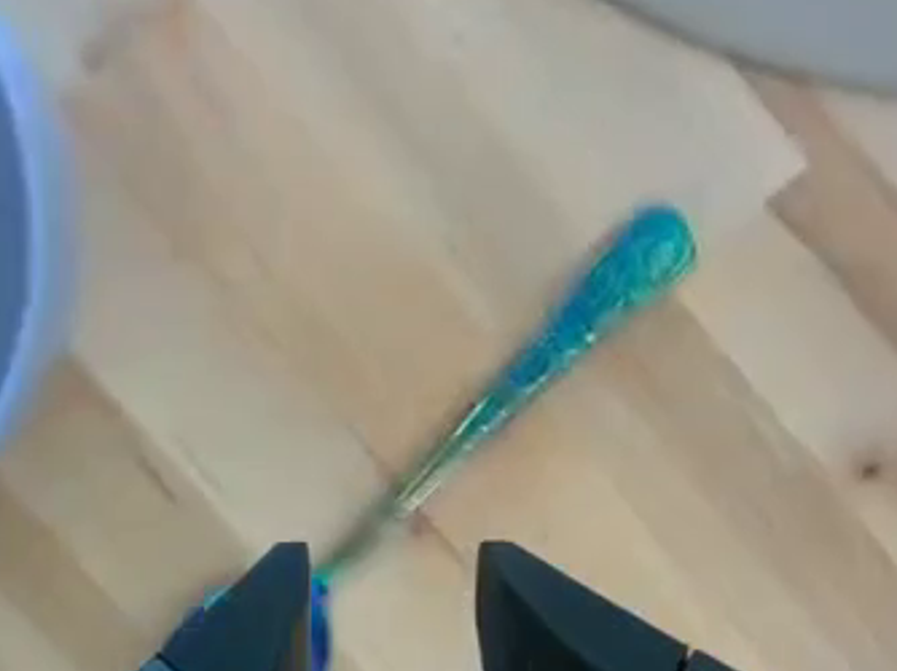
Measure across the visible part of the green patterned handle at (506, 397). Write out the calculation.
Physical size ≈ 13.7 cm
Edges: (322, 582), (683, 221)
Size in the image = √((683 - 322)² + (582 - 221)²) = 511 px
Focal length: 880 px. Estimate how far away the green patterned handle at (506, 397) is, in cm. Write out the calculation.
Distance = focal length × physical size / size in the image = 880 × 13.7 / 511 = 23.6 cm
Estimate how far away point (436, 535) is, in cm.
24.6
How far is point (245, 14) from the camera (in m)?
0.223
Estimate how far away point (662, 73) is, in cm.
21.3
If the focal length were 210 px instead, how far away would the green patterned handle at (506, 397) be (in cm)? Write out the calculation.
Distance = focal length × physical size / size in the image = 210 × 13.7 / 511 = 5.6 cm
